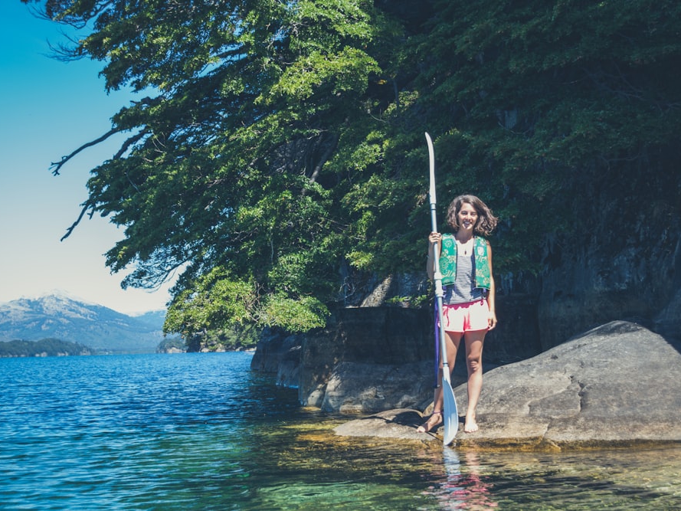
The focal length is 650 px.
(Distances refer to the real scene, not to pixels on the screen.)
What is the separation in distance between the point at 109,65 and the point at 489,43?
11.4 metres

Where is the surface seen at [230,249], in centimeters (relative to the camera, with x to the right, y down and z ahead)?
(-280, -16, 1641)

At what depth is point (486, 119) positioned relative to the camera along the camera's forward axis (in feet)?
44.0

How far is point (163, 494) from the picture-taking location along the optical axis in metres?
6.61

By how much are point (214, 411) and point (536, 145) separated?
1044 centimetres

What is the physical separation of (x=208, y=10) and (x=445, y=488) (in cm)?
1405

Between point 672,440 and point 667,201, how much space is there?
17.2 ft

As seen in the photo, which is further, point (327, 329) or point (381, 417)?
point (327, 329)

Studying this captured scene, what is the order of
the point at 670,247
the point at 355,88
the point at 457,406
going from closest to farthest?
1. the point at 457,406
2. the point at 670,247
3. the point at 355,88

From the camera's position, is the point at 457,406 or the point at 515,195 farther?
the point at 515,195

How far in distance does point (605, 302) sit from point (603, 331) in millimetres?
2439

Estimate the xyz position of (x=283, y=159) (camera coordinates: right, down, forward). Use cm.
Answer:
(-163, -271, 1830)

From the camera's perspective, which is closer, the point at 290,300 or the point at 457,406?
the point at 457,406

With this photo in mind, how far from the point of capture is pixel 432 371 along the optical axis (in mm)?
14347

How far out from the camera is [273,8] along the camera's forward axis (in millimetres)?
14753

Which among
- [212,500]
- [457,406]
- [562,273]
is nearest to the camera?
[212,500]

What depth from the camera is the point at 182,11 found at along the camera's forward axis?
1757 cm

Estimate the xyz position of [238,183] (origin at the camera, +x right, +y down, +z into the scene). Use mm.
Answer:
(-2616, -1848, 16587)

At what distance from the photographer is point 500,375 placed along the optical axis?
349 inches

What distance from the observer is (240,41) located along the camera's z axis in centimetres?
1578

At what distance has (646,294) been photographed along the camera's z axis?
1088cm

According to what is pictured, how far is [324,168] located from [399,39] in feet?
13.7

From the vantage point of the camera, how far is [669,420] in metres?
7.39
